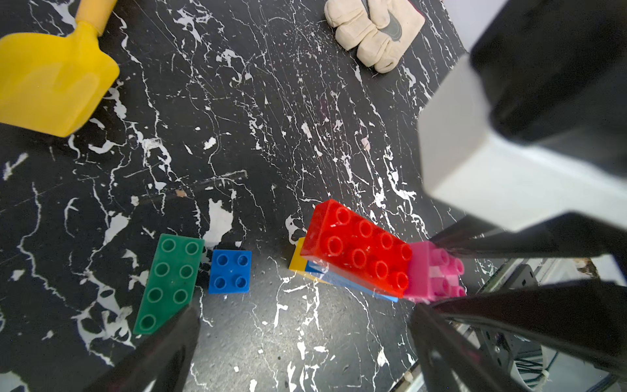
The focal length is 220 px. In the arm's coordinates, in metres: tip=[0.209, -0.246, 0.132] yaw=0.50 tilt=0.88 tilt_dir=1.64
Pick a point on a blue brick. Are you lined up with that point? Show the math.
Blue brick: pixel (229, 278)
Spot straight below the gripper: (247, 290)
Offset right in the image ≈ -0.019 m
Offset up in the image ≈ 0.011 m
Image right, in the arm's axes = (cos(yaw), sin(yaw)) = (cos(0.50), sin(0.50)) = (0.878, 0.479)
Image up, in the arm's axes = (-sin(yaw), cos(yaw)) = (-0.479, 0.878)
Move = offset right * image right + offset up * image up = -0.019 * (0.878, 0.479) + 0.011 * (-0.479, 0.878) = (-0.022, 0.001) m
New position = tip + move = (0.209, -0.246) + (-0.022, 0.001) = (0.187, -0.245) m
Distance to move = sqrt((-0.022)^2 + 0.001^2) = 0.022 m
Lined up (within 0.02 m)? 0.022 >= 0.02, so no
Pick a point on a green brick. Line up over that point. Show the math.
Green brick: pixel (168, 291)
Spot straight below the gripper: (247, 290)
Offset right in the image ≈ -0.060 m
Offset up in the image ≈ 0.003 m
Image right, in the arm's axes = (cos(yaw), sin(yaw)) = (cos(0.50), sin(0.50)) = (0.878, 0.479)
Image up, in the arm's axes = (-sin(yaw), cos(yaw)) = (-0.479, 0.878)
Move = offset right * image right + offset up * image up = -0.060 * (0.878, 0.479) + 0.003 * (-0.479, 0.878) = (-0.054, -0.026) m
New position = tip + move = (0.209, -0.246) + (-0.054, -0.026) = (0.155, -0.272) m
Distance to move = sqrt((-0.054)^2 + (-0.026)^2) = 0.060 m
Lined up to begin with (within 0.02 m)? 0.060 >= 0.02, so no
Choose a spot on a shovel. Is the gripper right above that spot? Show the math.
Shovel: pixel (57, 74)
Spot straight below the gripper: (247, 290)
Offset right in the image ≈ -0.161 m
Offset up in the image ≈ 0.154 m
Image right, in the arm's axes = (cos(yaw), sin(yaw)) = (cos(0.50), sin(0.50)) = (0.878, 0.479)
Image up, in the arm's axes = (-sin(yaw), cos(yaw)) = (-0.479, 0.878)
Move = offset right * image right + offset up * image up = -0.161 * (0.878, 0.479) + 0.154 * (-0.479, 0.878) = (-0.215, 0.058) m
New position = tip + move = (0.209, -0.246) + (-0.215, 0.058) = (-0.006, -0.188) m
Distance to move = sqrt((-0.215)^2 + 0.058^2) = 0.223 m
Lined up (within 0.02 m)? 0.223 >= 0.02, so no
